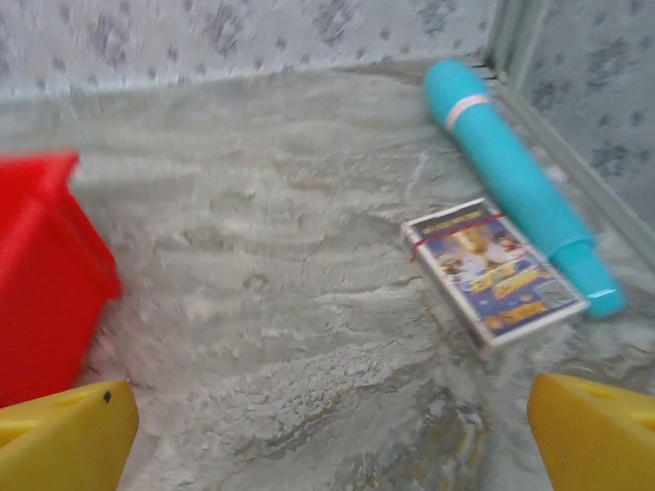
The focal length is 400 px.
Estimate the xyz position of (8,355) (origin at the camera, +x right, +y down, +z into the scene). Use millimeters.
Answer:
(-119, 41, 148)

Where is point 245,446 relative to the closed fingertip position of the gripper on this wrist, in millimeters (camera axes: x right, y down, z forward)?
(-39, 55, 85)

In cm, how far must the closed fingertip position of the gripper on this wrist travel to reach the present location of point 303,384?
10.9

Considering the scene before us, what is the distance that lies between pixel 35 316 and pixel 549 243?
25.3cm

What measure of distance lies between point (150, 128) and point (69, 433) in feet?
1.09

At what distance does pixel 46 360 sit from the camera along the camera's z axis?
170 millimetres

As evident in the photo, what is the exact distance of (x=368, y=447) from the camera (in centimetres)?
17.6

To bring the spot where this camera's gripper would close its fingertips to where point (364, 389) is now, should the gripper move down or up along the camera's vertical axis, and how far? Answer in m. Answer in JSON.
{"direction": "down", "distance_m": 0.034}

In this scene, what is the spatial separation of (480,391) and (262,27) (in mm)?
400

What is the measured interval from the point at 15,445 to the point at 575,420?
0.10 m

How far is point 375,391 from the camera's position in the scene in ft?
0.63

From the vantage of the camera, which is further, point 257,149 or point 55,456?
point 257,149

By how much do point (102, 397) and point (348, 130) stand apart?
298mm

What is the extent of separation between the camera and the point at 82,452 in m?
0.07

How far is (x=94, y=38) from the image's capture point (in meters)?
0.40

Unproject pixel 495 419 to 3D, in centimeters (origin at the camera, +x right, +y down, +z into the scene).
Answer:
(7.7, 8.0, 18.2)

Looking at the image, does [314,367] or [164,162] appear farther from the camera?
[164,162]

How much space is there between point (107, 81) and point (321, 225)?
1.060ft

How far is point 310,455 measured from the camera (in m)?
0.17

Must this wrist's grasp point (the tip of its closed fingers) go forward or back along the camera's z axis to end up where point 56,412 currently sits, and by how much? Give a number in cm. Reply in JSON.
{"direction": "back", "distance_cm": 2.0}

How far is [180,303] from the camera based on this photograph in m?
0.23

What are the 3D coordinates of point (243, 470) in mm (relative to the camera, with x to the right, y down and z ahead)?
(-37, 97, 172)

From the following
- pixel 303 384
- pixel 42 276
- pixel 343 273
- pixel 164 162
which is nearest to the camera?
pixel 42 276

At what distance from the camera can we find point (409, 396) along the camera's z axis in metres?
0.19

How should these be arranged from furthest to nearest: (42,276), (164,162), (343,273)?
(164,162) → (343,273) → (42,276)

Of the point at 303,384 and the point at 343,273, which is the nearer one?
the point at 303,384

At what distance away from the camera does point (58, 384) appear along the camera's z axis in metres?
0.18
